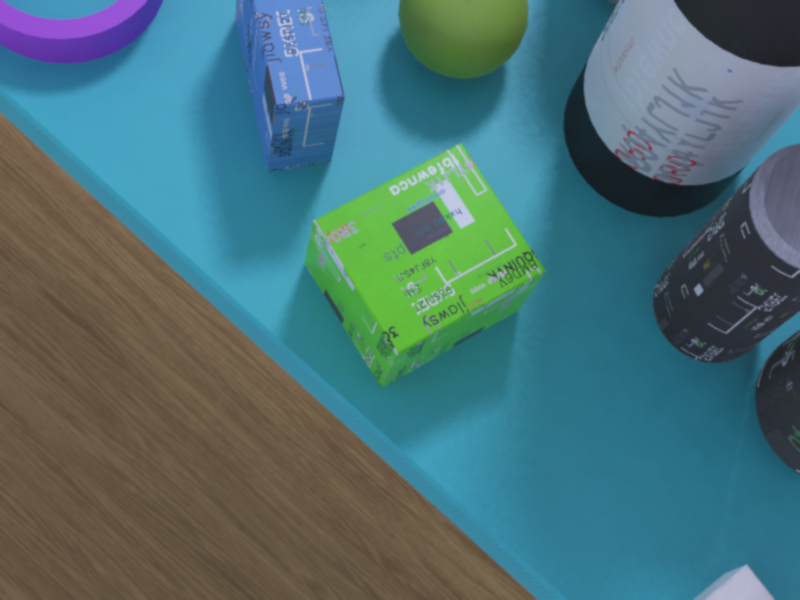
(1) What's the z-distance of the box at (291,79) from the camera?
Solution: 0.615 meters
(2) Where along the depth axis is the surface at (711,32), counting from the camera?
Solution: 0.544 meters
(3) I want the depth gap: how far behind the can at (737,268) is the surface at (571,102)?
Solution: 0.109 meters
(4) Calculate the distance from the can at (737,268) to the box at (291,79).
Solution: 0.198 meters
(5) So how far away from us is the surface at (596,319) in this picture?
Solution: 0.675 meters
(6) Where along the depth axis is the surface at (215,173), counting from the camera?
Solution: 0.673 meters
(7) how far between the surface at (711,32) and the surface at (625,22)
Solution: 0.063 meters
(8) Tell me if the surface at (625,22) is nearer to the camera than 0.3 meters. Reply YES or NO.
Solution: NO
